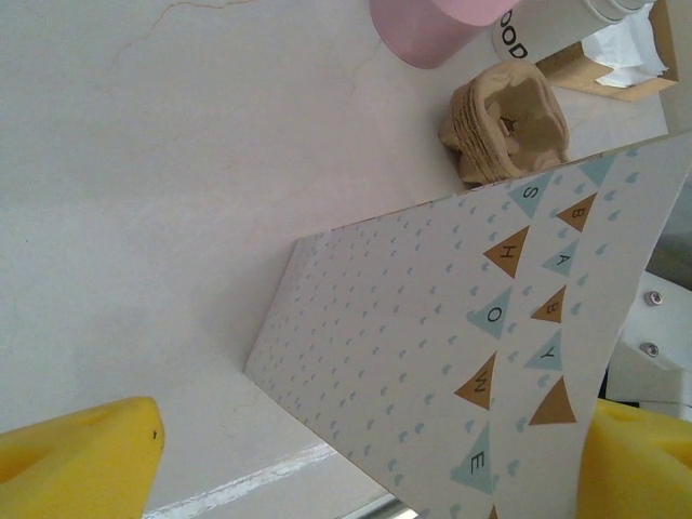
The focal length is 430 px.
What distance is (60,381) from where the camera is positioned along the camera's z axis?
0.840 feet

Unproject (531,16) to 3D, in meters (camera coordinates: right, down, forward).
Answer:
(0.191, -0.249, 0.434)

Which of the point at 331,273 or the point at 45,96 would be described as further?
the point at 45,96

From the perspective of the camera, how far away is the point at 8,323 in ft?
0.814

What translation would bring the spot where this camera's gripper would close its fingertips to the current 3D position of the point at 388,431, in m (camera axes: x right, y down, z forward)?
(0.012, 0.021, 0.043)

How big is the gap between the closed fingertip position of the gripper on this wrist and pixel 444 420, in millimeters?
36

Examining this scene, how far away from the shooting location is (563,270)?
106mm

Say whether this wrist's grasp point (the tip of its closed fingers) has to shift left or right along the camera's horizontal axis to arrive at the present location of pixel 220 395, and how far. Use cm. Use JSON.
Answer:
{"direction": "left", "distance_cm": 9.0}

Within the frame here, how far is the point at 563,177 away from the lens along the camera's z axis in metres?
0.120

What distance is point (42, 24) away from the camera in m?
0.278

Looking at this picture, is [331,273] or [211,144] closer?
[331,273]

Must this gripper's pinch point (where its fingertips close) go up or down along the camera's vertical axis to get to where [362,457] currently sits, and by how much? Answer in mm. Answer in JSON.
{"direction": "down", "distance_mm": 31}

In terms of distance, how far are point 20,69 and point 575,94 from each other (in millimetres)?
580

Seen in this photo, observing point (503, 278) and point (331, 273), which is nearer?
point (503, 278)

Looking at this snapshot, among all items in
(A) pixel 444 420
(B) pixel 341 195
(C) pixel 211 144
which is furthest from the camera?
(B) pixel 341 195

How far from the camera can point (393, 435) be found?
133 mm

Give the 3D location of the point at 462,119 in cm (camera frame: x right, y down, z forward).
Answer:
(10.0, -12.1, 36.8)

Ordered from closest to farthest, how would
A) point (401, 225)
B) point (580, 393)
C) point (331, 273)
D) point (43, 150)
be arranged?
point (580, 393)
point (401, 225)
point (331, 273)
point (43, 150)

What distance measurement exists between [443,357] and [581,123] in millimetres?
530

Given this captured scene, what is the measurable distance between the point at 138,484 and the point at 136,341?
0.215 meters

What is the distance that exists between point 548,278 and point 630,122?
63.1 centimetres

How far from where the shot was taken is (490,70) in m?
0.363

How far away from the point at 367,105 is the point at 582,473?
0.359m

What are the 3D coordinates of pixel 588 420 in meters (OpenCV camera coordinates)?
(0.045, 0.030, 0.079)

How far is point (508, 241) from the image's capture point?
0.129 meters

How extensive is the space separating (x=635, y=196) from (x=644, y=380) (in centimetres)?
8.2

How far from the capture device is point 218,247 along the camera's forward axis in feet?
1.019
